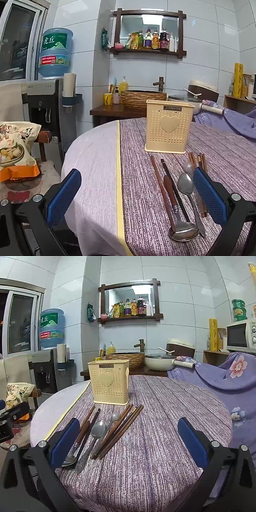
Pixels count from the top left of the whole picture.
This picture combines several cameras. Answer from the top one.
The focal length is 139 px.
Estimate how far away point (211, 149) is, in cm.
45.1
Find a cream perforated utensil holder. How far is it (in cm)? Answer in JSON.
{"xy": [169, 127], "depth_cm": 40.1}
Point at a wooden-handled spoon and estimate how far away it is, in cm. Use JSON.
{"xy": [184, 232], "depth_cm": 15.9}
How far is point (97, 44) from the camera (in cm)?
95.7
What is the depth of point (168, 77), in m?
1.329
